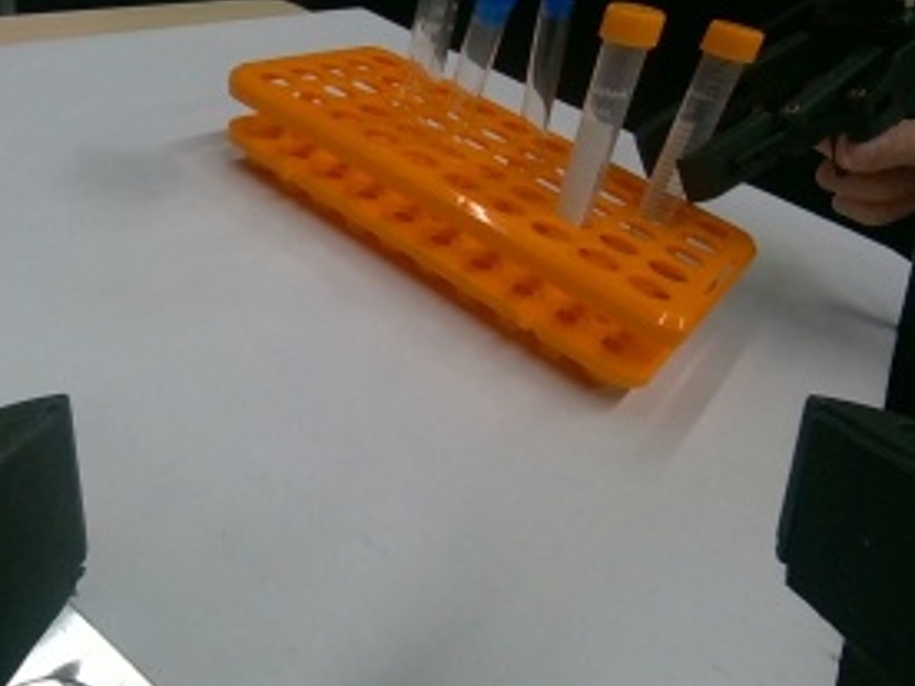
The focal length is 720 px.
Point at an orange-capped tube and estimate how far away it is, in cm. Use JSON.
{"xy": [734, 41], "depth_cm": 30.9}
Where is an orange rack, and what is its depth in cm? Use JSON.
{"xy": [419, 164], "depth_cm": 32.4}
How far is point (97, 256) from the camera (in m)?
0.29
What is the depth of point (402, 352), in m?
0.29
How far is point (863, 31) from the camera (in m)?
0.30
